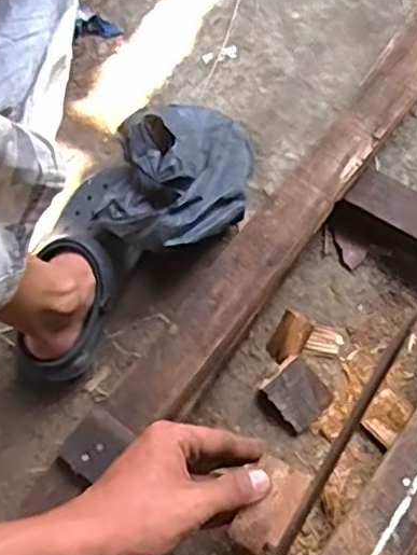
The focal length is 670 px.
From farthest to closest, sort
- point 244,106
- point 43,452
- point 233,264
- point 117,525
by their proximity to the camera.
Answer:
point 244,106, point 43,452, point 233,264, point 117,525

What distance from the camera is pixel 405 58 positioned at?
0.835m

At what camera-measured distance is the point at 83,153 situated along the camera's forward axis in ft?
3.051

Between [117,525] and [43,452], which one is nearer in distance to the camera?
[117,525]

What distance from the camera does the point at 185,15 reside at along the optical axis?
39.39 inches

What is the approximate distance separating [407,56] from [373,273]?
27.7cm

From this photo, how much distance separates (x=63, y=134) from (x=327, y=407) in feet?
1.694

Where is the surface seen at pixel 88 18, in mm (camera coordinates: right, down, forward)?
(-179, -388, 1001)

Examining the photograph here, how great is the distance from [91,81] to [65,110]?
0.211ft

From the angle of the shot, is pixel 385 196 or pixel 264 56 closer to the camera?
pixel 385 196

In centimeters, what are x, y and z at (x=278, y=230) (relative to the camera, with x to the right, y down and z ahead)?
(7.9, -5.4, 75.3)

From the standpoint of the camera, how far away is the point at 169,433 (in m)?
0.443

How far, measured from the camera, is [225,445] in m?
0.465

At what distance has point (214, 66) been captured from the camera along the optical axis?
96.8 cm

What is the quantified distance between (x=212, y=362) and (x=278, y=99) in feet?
1.367

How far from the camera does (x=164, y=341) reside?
718 millimetres

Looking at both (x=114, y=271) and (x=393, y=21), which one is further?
(x=393, y=21)

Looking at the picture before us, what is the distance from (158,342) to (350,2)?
2.051 ft

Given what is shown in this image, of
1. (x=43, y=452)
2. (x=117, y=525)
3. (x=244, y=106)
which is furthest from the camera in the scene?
(x=244, y=106)

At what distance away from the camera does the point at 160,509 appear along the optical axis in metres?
0.408

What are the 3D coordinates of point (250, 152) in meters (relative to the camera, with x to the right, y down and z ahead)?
(0.056, -0.166, 0.882)

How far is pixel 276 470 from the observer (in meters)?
0.462

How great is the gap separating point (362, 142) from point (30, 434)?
529mm
